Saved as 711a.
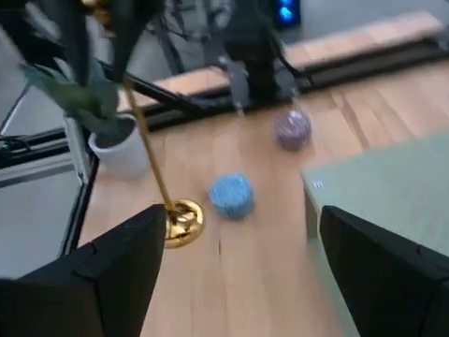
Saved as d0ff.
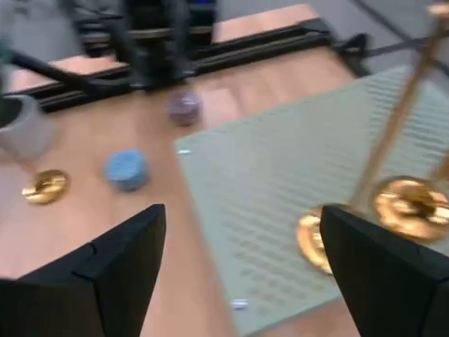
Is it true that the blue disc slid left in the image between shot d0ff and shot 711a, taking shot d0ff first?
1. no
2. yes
1. no
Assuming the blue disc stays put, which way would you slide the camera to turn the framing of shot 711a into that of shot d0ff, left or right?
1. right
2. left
1. right
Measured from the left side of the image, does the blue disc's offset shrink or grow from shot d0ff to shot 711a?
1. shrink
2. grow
2. grow
